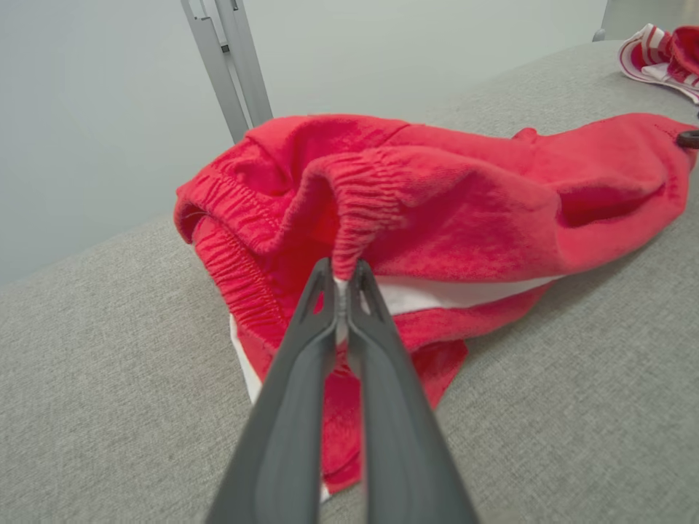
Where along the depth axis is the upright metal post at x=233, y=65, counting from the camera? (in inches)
20.8 inches
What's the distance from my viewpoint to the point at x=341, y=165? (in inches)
3.9 inches
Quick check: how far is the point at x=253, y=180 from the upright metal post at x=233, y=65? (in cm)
48.9 centimetres
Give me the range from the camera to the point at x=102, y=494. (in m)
0.142 metres
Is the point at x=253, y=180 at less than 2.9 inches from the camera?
nope
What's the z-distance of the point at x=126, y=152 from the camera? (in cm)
51.3 centimetres
